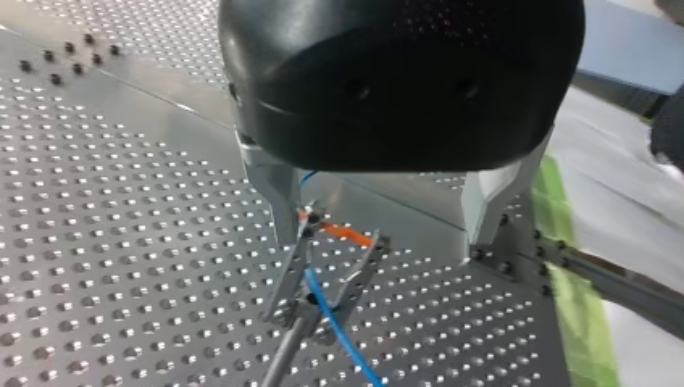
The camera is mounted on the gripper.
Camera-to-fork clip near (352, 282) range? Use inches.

7.3

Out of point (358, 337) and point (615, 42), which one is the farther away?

point (615, 42)

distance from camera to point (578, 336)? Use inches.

17.2

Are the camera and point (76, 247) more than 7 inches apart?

Yes

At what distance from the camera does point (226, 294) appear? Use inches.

13.3

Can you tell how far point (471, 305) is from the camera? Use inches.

16.4

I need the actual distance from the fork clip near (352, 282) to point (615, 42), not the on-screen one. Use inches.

47.7

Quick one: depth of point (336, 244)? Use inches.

16.4

